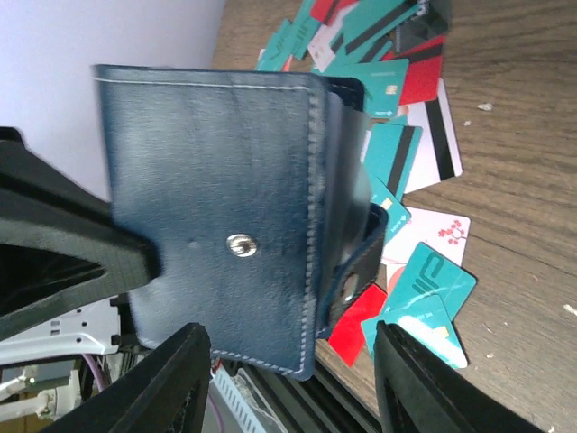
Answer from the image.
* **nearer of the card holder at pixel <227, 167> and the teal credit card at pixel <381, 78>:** The card holder
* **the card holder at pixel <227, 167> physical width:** 9 cm
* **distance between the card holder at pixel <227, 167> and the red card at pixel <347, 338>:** 29 cm
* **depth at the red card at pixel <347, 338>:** 34 cm
